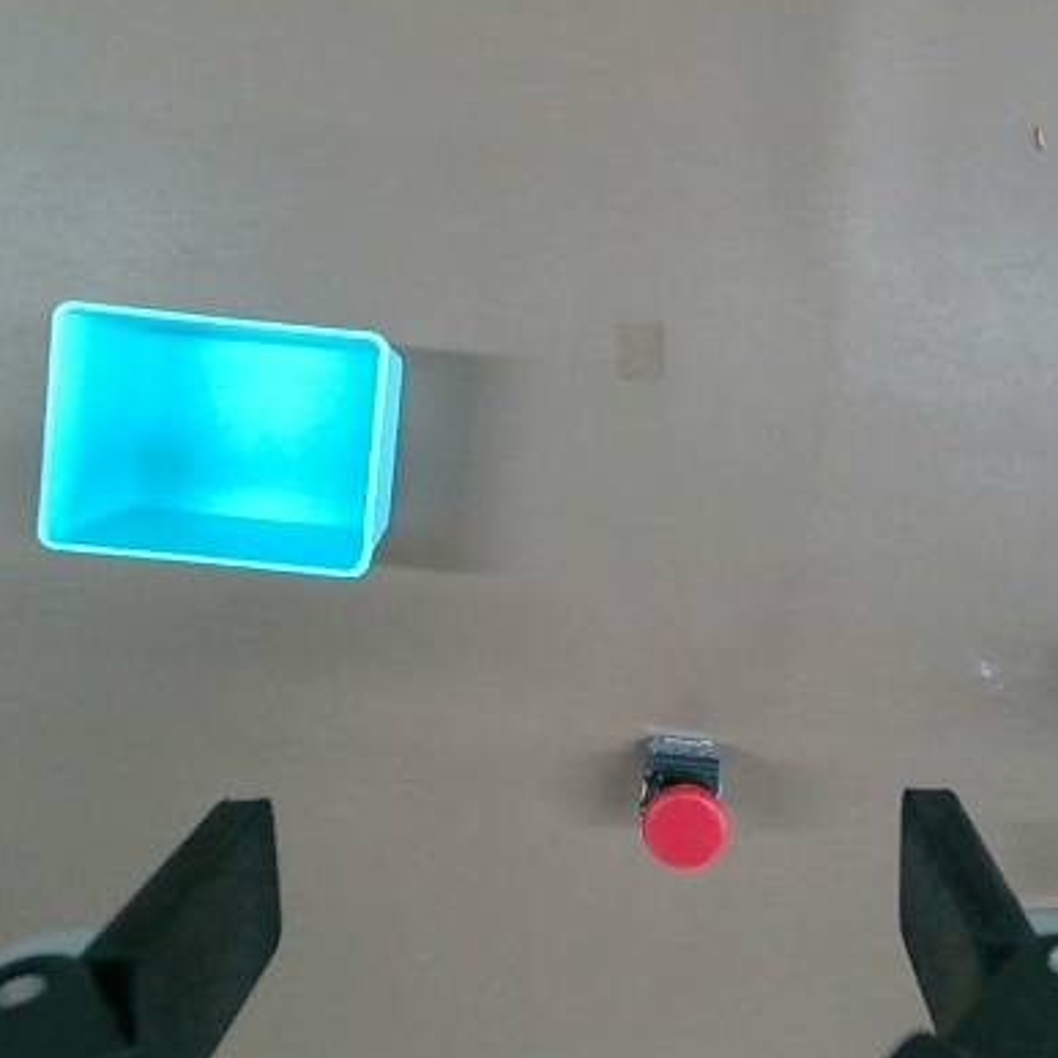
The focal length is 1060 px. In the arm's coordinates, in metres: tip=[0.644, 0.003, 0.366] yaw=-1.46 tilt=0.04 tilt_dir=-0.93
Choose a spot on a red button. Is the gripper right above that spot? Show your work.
Red button: at (687, 829)
Spot straight below the gripper: (616, 493)
Gap right in the picture ≈ 0.029 m
Gap up in the picture ≈ -0.145 m
Picture right, in the arm's axes = (cos(yaw), sin(yaw)) = (cos(-1.46), sin(-1.46)) = (0.111, -0.994)
Picture up, in the arm's axes = (-sin(yaw), cos(yaw)) = (0.994, 0.111)
Move = gap right × picture right + gap up × picture up = 0.029 × (0.111, -0.994) + (-0.145) × (0.994, 0.111) = (-0.141, -0.045) m
Target = tip + move = (0.644, 0.003) + (-0.141, -0.045) = (0.503, -0.042) m
Distance to move = √((-0.141)² + (-0.045)²) = 0.148 m
Lined up (within 0.02 m)? 0.148 ≥ 0.02, so no
